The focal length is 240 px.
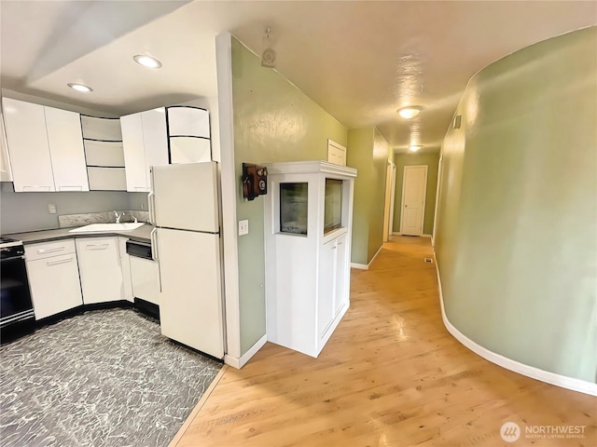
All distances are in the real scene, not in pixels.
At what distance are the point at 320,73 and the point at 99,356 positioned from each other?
3219 mm

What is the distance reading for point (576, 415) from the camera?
155cm

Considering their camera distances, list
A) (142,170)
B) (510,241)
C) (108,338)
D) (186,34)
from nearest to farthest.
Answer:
1. (186,34)
2. (510,241)
3. (108,338)
4. (142,170)

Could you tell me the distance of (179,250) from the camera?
2.03m

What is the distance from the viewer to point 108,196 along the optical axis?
3.41m

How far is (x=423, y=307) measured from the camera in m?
2.97

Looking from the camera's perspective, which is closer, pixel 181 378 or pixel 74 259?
pixel 181 378

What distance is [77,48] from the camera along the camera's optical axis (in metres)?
1.88

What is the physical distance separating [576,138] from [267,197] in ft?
7.38

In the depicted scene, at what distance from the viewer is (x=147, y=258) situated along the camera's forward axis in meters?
2.52

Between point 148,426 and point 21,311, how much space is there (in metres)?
1.98

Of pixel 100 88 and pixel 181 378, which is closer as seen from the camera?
pixel 181 378

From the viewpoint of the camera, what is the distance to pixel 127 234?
2.70 m

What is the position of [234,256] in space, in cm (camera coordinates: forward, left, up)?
(183, 49, -25)

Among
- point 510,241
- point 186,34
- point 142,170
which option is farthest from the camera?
point 142,170

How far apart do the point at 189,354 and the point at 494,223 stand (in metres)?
2.88

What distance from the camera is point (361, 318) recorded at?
2725 millimetres

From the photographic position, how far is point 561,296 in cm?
174

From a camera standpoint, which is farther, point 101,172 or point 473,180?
point 101,172

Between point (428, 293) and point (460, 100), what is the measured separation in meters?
2.54

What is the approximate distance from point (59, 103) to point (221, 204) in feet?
9.45

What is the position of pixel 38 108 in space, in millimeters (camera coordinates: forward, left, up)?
(2539, 2767, 1227)

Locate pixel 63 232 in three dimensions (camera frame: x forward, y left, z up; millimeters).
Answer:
(2682, 2639, -100)
